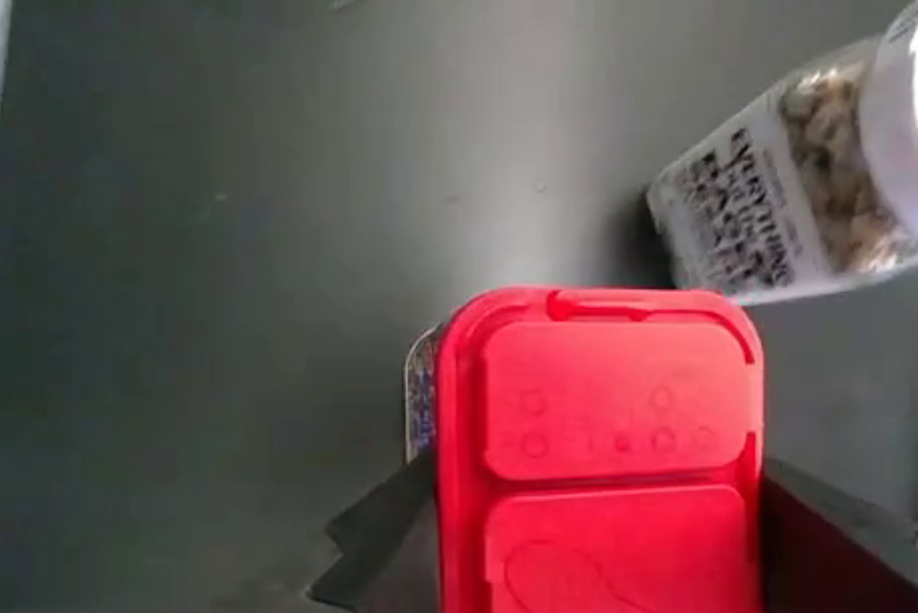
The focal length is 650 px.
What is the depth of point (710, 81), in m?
0.21
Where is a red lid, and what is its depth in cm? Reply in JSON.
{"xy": [603, 463], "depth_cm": 8.4}
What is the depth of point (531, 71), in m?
0.20
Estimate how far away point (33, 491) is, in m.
0.17
